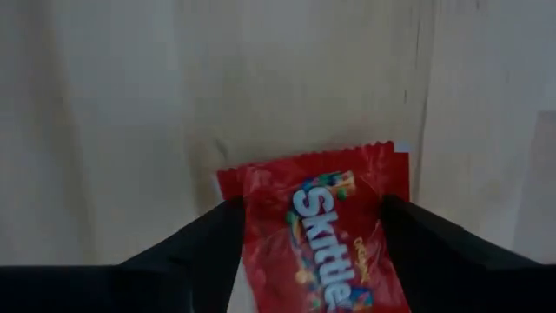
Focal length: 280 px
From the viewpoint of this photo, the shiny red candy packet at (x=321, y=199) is 101 mm away.
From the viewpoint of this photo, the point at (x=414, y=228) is 80 mm away.
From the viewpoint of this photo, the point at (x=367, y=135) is 109 mm away.
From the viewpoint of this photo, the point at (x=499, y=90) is 107 mm away.
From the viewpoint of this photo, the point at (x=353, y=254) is 105 mm away.
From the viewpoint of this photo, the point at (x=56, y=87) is 99 mm away.
